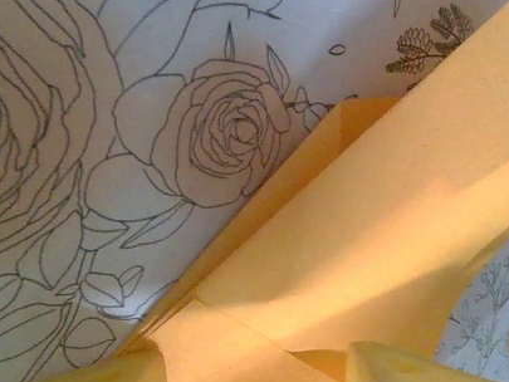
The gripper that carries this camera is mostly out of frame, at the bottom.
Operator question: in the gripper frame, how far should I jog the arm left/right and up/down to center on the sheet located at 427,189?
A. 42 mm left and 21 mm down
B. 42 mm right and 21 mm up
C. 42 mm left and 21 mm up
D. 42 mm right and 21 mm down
B.
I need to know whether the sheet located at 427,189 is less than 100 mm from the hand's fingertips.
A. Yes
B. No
A.
